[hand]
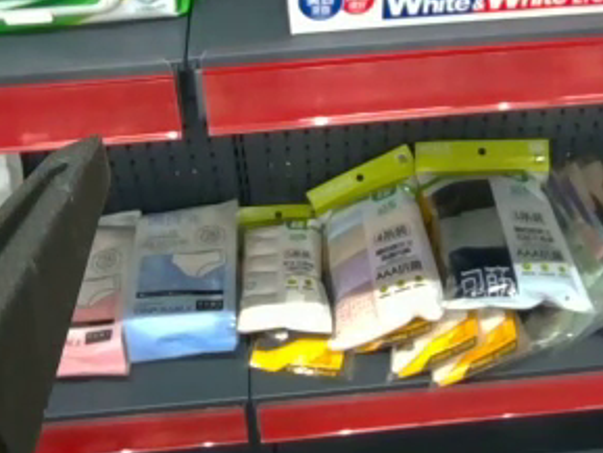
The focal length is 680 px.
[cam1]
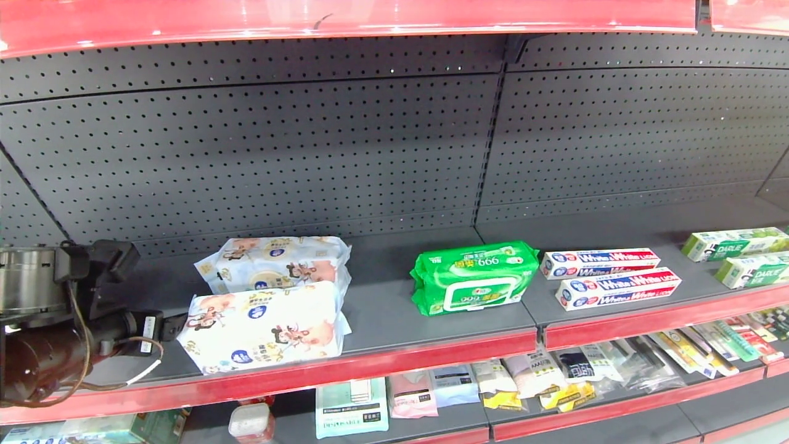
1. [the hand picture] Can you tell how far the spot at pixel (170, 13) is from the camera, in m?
0.435 m.
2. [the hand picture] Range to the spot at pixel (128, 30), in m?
0.432 m.
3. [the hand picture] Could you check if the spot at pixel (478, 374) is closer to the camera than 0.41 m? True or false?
False.
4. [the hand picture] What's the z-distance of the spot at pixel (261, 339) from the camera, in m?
0.755 m.
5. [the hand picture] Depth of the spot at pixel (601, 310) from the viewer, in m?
0.711 m.
